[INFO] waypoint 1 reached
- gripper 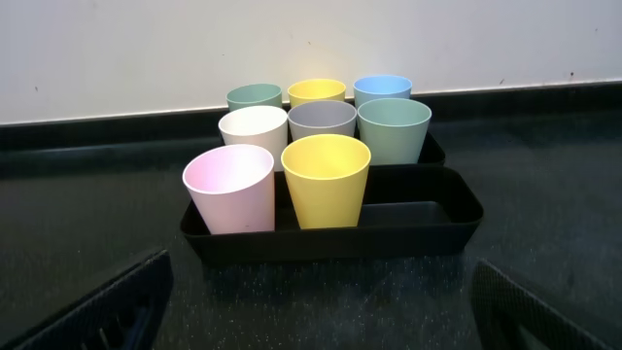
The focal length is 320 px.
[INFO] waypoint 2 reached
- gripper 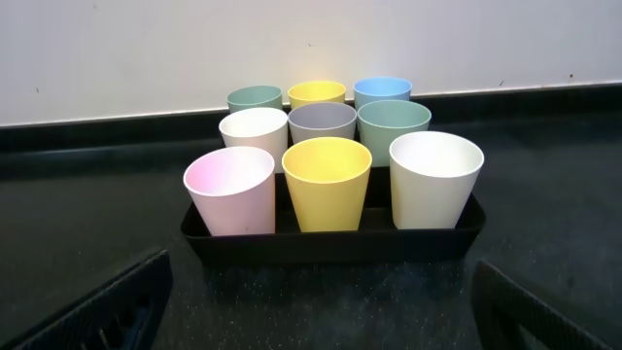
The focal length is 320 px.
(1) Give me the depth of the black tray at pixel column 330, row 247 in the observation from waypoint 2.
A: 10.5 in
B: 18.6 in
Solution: A
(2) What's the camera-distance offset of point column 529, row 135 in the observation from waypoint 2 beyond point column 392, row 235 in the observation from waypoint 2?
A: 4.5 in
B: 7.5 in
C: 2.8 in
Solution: B
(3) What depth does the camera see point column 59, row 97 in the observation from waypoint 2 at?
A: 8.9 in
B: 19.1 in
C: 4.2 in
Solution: B
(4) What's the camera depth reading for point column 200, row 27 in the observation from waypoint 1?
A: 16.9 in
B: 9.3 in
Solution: A
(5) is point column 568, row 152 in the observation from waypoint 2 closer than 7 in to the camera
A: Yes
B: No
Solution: B
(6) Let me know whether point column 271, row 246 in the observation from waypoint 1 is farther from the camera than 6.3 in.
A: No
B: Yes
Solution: B
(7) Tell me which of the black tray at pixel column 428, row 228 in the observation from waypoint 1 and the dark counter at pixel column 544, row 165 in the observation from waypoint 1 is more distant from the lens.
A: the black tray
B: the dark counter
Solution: B
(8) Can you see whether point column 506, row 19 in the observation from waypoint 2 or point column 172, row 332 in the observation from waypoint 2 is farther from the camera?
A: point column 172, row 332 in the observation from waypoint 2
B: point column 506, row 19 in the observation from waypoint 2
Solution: B
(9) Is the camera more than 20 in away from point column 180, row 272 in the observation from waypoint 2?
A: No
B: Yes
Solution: A
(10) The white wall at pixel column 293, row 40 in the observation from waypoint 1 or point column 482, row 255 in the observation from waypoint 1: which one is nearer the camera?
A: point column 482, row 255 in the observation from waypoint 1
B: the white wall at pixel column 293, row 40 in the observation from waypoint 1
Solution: A
